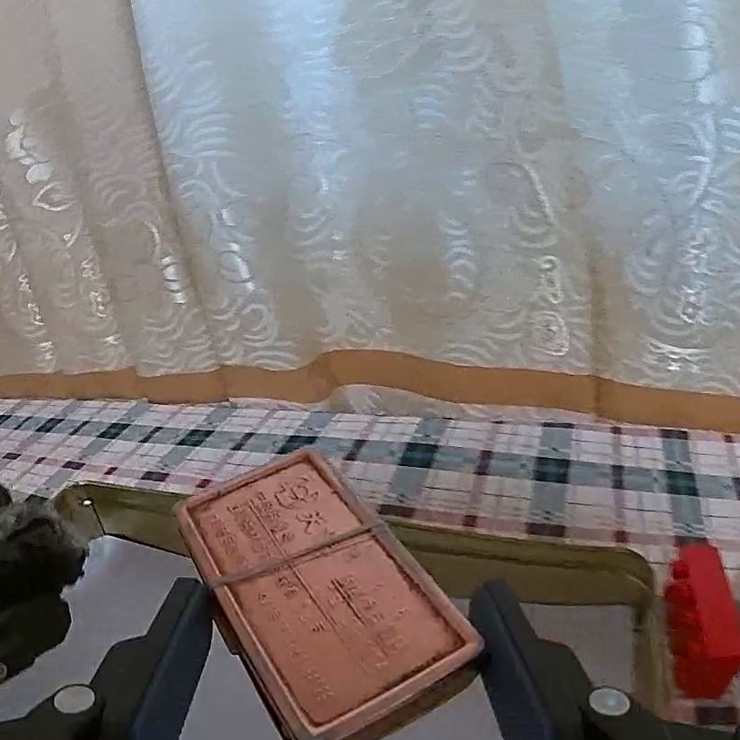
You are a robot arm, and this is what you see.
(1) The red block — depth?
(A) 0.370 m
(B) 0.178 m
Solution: B
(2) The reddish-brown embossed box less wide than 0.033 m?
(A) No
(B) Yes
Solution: A
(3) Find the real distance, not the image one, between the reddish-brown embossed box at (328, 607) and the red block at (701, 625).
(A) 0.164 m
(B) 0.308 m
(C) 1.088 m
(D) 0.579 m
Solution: A
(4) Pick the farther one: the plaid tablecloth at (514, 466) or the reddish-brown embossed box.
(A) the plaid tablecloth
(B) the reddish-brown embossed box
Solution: A
